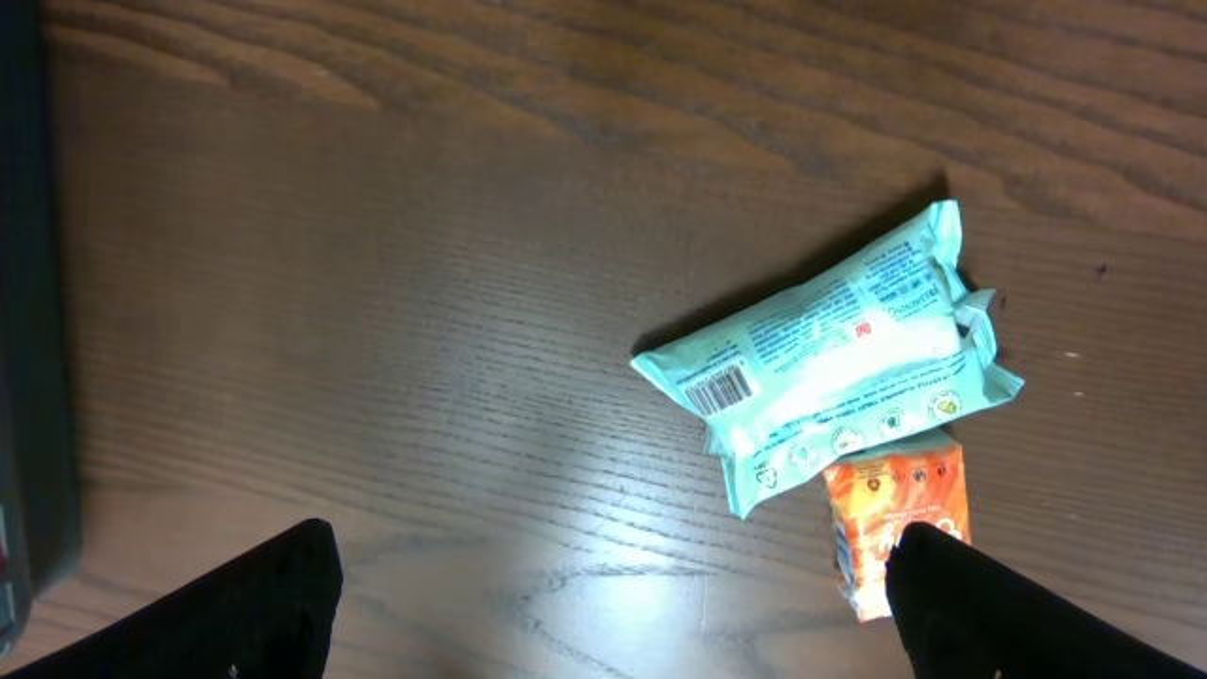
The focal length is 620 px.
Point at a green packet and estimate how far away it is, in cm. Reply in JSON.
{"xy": [849, 364], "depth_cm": 22.9}
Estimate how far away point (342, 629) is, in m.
0.305
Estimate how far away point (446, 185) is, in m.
0.242
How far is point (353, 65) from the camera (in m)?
0.232
